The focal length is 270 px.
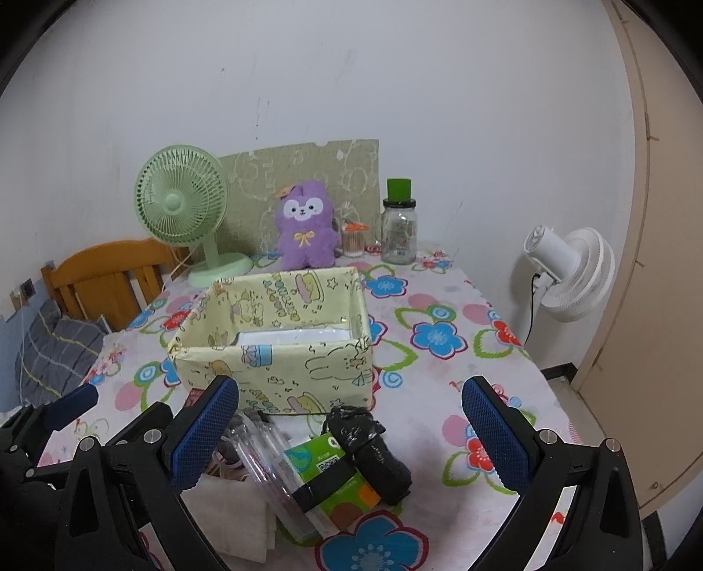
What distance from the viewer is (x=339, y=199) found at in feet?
2.135

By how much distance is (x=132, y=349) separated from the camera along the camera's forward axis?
1.177 ft

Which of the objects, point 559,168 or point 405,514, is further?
point 559,168

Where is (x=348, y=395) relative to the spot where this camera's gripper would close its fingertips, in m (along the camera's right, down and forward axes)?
(-0.002, 0.053, 0.116)

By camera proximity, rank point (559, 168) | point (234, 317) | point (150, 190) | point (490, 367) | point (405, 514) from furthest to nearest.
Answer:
point (559, 168), point (150, 190), point (234, 317), point (490, 367), point (405, 514)

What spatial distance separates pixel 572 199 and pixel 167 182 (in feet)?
3.691

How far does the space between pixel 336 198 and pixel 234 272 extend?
309 millimetres

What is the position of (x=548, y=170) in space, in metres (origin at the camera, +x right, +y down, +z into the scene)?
(0.614, -0.401, 0.591)

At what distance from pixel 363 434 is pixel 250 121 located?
0.699 meters

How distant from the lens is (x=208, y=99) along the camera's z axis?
19.06 inches

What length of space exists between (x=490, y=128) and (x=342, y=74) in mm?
412

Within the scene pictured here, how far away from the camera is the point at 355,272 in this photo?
33.0cm

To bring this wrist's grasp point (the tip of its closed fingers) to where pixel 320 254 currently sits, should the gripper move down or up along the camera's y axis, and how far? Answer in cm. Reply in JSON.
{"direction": "up", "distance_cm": 13.7}

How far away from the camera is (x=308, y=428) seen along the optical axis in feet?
0.821

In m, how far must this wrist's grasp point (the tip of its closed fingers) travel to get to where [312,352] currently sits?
0.092

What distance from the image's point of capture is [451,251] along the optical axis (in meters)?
0.725

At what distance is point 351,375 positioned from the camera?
0.232 metres

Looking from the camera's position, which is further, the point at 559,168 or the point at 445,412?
the point at 559,168

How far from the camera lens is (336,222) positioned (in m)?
0.606

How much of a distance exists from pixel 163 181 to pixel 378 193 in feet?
1.640

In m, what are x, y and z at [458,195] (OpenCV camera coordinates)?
(0.295, -0.283, 0.647)

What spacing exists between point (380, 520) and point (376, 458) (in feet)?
0.189

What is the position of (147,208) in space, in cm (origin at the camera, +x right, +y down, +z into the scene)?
(-41.1, -18.9, 41.4)

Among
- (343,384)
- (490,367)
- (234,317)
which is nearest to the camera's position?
(343,384)

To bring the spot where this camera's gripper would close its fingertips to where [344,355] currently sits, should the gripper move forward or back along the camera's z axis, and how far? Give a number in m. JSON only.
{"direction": "forward", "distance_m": 0.090}

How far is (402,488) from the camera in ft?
0.563
